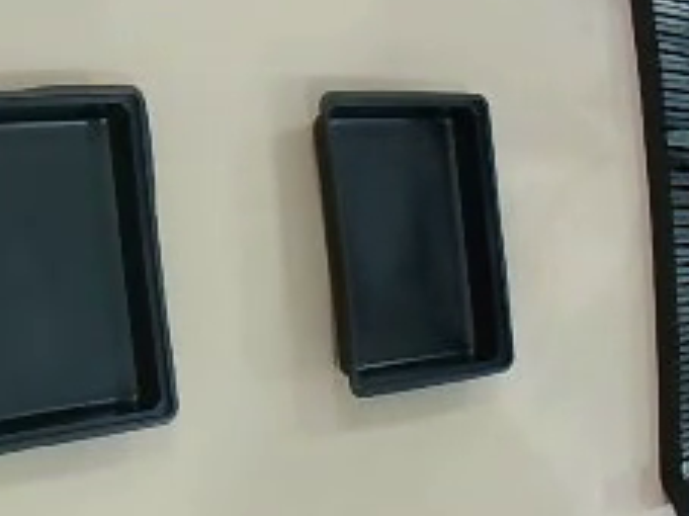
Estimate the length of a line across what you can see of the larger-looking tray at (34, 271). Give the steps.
Real span ≈ 19.3 cm
Opposite edges: (21, 89), (58, 445)
Apparent span = √((58 - 21)² + (445 - 89)²) = 358 px
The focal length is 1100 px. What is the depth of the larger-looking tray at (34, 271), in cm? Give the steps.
Depth = focal length × real span / apparent span = 1100 × 19.3 / 358 = 59.3 cm
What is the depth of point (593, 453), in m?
0.810
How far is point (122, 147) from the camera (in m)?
0.603
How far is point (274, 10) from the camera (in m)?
0.656
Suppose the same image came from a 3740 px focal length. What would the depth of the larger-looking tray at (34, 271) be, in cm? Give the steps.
Depth = focal length × real span / apparent span = 3740 × 19.3 / 358 = 201.6 cm
